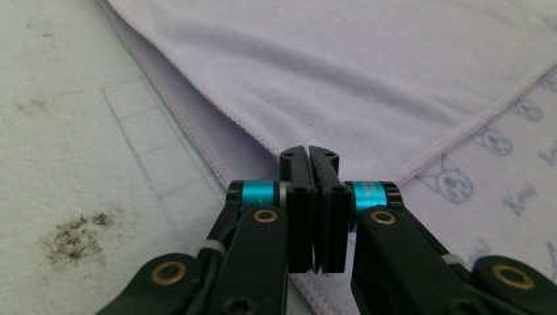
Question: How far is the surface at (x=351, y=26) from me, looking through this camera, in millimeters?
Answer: 216 mm or so.

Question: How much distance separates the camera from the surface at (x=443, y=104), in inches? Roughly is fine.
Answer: The surface at (x=443, y=104) sits about 7 in away.

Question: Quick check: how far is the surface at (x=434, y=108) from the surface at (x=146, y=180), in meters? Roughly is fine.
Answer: 0.17 m

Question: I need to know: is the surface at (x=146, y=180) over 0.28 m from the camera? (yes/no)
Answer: no

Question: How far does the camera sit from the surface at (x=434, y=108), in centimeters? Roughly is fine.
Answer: Estimated at 18 cm.

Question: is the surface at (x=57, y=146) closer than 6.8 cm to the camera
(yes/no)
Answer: no

